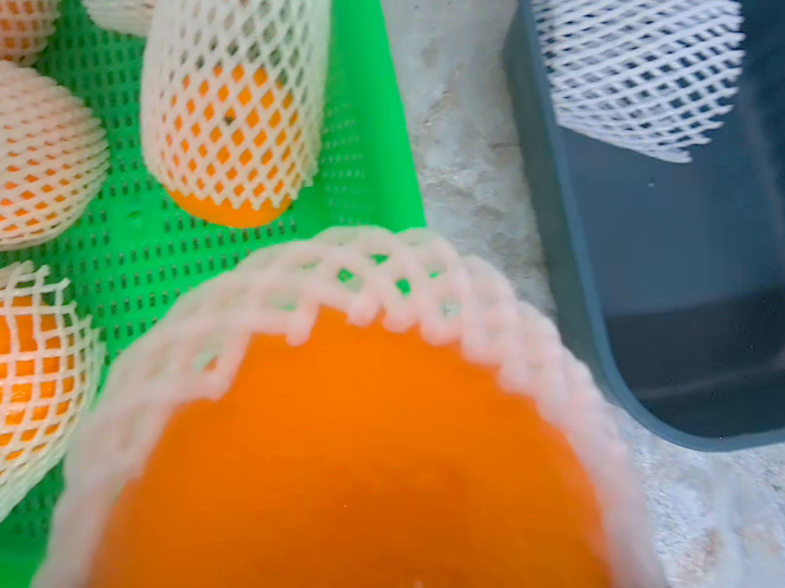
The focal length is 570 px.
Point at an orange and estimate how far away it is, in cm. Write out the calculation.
Pixel: (352, 542)
Edge pixels: (111, 509), (599, 509)
Apparent size = 599 - 111 = 488 px
Physical size ≈ 6.3 cm
Depth = focal length × physical size / apparent size = 570 × 6.3 / 488 = 7.4 cm
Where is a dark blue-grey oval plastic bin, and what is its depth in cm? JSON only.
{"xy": [751, 293], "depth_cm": 30.8}
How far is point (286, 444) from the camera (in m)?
0.073
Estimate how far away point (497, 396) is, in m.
0.078
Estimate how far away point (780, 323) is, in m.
0.306
